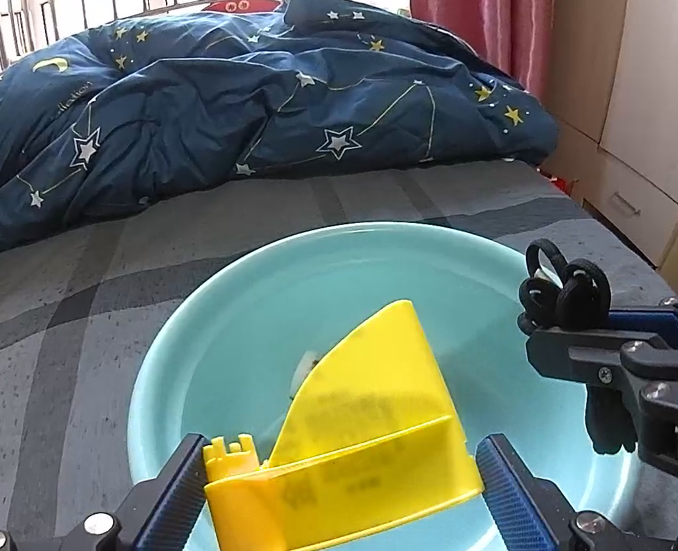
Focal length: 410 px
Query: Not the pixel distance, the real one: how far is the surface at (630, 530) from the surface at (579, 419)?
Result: Around 10.3 centimetres
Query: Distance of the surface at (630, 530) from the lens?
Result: Around 17.9 centimetres
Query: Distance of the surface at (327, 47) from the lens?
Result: Around 52.3 centimetres
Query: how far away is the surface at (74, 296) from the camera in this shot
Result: Around 38.7 centimetres
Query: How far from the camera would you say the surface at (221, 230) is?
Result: Around 46.7 centimetres
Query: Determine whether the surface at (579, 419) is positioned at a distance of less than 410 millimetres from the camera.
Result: Yes
